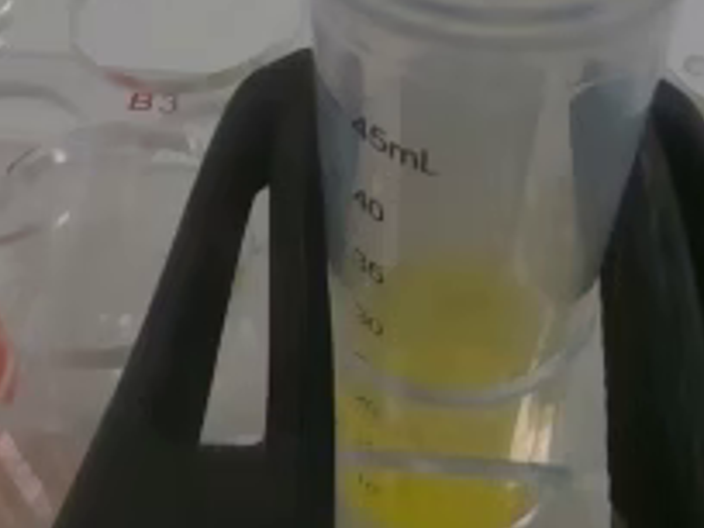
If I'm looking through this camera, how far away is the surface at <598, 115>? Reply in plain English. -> The camera is separated from the surface at <598, 115> by 9.8 cm.
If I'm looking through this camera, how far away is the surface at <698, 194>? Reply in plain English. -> The camera is separated from the surface at <698, 194> by 10.2 cm.
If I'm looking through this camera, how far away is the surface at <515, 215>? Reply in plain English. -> The camera is separated from the surface at <515, 215> by 10.5 cm.
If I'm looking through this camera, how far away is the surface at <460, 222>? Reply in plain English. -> The camera is separated from the surface at <460, 222> by 10.6 cm.
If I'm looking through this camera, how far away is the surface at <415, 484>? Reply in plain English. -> The camera is separated from the surface at <415, 484> by 14.2 cm.
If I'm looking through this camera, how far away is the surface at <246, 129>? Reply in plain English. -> The camera is separated from the surface at <246, 129> by 11.5 cm.
